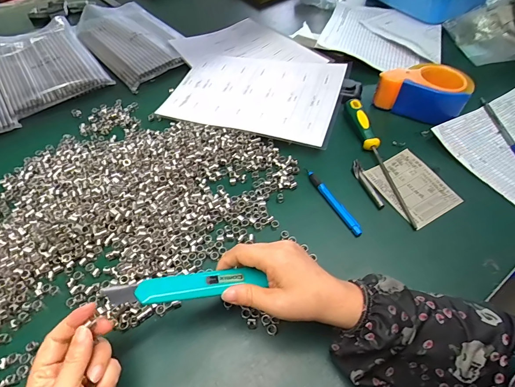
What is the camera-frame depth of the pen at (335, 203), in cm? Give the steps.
Edge pixels: (308, 171), (361, 234)
Physical size across the view: about 11.3 cm
Size in the image = sqrt((361 - 308)^2 + (234 - 171)^2) = 82 px
Focal length: about 320 px
Depth = focal length * physical size / size in the image = 320 * 11.3 / 82 = 44.1 cm
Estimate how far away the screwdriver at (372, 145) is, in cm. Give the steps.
Edge pixels: (350, 99), (415, 230)
Physical size across the view: about 21.7 cm
Size in the image = sqrt((415 - 350)^2 + (230 - 99)^2) = 146 px
Depth = focal length * physical size / size in the image = 320 * 21.7 / 146 = 47.6 cm
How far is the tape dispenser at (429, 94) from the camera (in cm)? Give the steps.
Edge pixels: (379, 75), (468, 100)
Physical size across the view: about 15.6 cm
Size in the image = sqrt((468 - 379)^2 + (100 - 75)^2) = 92 px
Depth = focal length * physical size / size in the image = 320 * 15.6 / 92 = 54.3 cm
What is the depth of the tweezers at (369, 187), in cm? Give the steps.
Edge pixels: (352, 162), (381, 209)
Physical size across the view: about 7.9 cm
Size in the image = sqrt((381 - 352)^2 + (209 - 162)^2) = 55 px
Depth = focal length * physical size / size in the image = 320 * 7.9 / 55 = 46.0 cm
